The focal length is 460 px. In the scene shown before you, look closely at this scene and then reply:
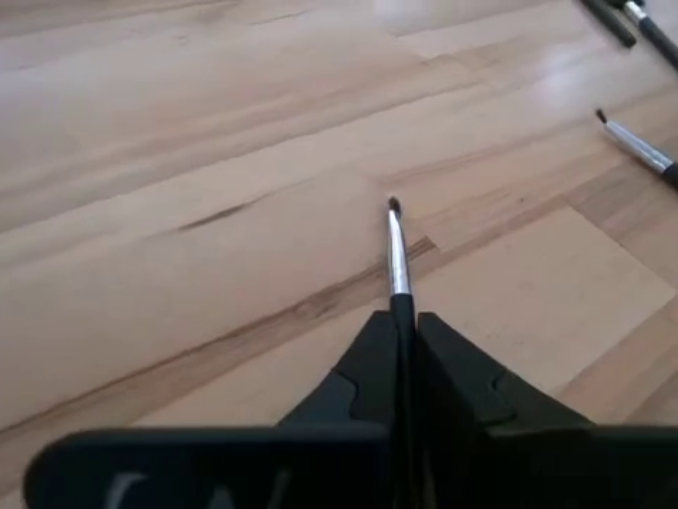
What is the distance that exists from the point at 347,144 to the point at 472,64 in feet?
0.212

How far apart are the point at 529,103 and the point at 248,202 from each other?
0.100m

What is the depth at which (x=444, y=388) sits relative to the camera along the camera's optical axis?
7.3cm

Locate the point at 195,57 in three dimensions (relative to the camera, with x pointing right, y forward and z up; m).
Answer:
(-0.048, 0.158, 0.067)

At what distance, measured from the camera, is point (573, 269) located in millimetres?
111

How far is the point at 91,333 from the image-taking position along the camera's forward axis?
9.7 centimetres

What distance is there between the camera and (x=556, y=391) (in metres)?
0.092

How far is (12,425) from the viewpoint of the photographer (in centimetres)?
8.6

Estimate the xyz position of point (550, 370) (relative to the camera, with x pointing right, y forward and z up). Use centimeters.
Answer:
(4.5, 9.5, -2.5)

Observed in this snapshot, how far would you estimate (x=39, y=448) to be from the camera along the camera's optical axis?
3.29 inches

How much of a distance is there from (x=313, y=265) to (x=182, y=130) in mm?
61

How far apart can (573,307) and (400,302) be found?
0.135 ft

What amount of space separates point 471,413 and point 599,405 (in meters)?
0.046

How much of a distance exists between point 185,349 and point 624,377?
0.093m

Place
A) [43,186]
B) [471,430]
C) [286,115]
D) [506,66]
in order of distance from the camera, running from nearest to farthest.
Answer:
[471,430]
[43,186]
[286,115]
[506,66]

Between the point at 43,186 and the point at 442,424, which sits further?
the point at 43,186

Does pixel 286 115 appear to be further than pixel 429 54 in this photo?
No

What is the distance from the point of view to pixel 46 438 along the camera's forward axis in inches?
3.33

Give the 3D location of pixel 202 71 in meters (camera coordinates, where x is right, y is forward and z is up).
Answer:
(-0.044, 0.154, 0.060)

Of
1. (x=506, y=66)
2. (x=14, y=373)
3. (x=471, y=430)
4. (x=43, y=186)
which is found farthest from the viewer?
(x=506, y=66)

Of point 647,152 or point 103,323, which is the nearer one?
point 103,323

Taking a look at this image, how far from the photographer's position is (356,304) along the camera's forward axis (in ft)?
0.338

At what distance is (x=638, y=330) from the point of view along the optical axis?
0.101 m
